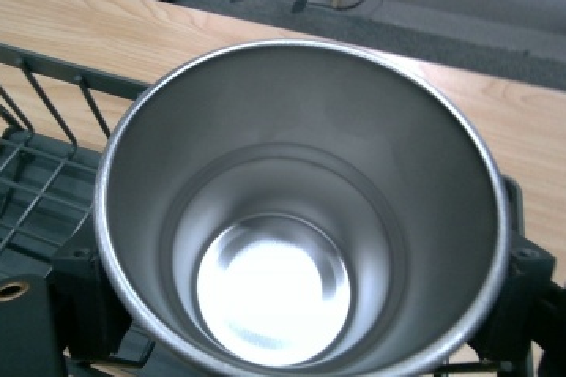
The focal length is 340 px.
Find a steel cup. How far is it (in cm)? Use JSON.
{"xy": [298, 227], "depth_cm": 12.0}
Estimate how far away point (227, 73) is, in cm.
7.8
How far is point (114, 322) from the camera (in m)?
0.071
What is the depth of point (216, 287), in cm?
11.1
